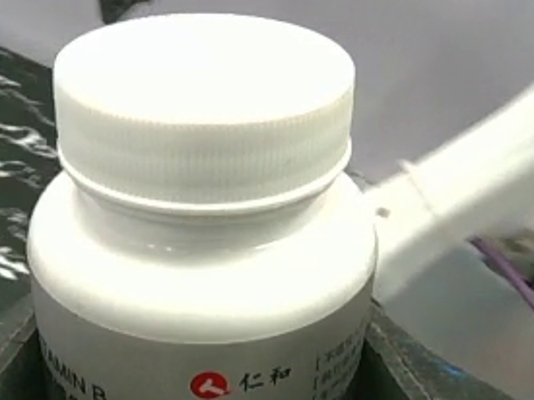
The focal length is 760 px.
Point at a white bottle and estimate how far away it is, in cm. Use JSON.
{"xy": [200, 241], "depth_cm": 9.2}
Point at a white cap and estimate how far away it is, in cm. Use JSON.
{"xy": [189, 111], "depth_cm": 8.4}
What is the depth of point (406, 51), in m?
0.736
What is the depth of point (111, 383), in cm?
9.7
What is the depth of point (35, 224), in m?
0.105
